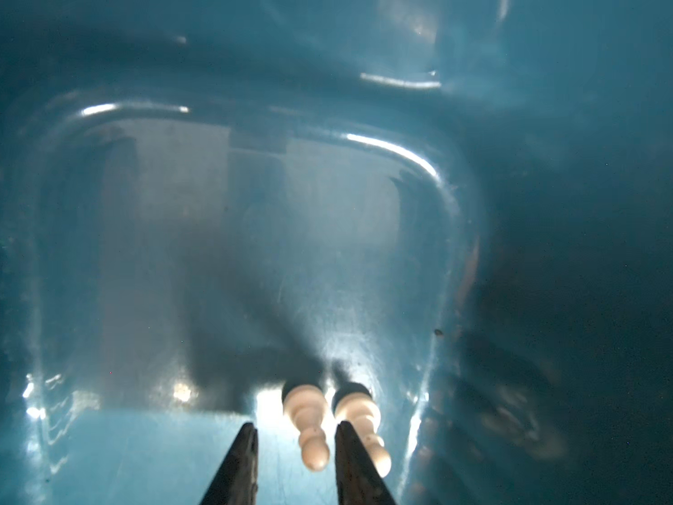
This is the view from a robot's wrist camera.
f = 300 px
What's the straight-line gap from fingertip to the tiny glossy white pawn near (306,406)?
1.0 centimeters in a straight line.
